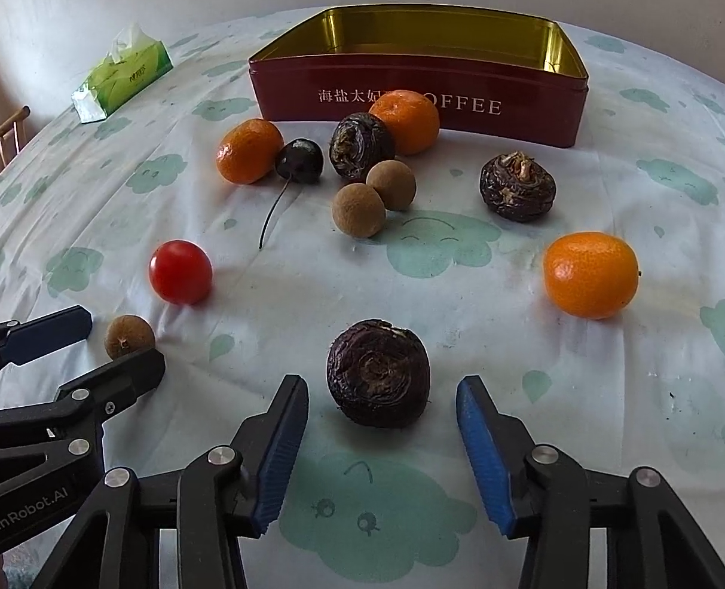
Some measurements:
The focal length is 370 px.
Q1. The point at (474,430) and the point at (637,150): which of them is farther from the lens? Answer in a sentence.
A1. For the point at (474,430) versus the point at (637,150), the deeper object is the point at (637,150).

Q2. depth from camera for the point at (122,444)
Report lengths in inches. Answer in a sentence.
A2. The point at (122,444) appears at a camera distance of 4.9 inches.

Q3. In this picture, how far from the camera is the point at (415,146)? Report lengths in inches. Answer in a sentence.
A3. The camera sees the point at (415,146) at a depth of 7.5 inches.

Q4. The point at (409,140): less than 3.2 inches from camera? Answer yes or no.
A4. No.

Q5. Length of the straight line joining the point at (415,146) and the point at (122,444)? Report lengths in inches. Answer in a sentence.
A5. The segment joining the point at (415,146) and the point at (122,444) has a length of 8.2 inches.

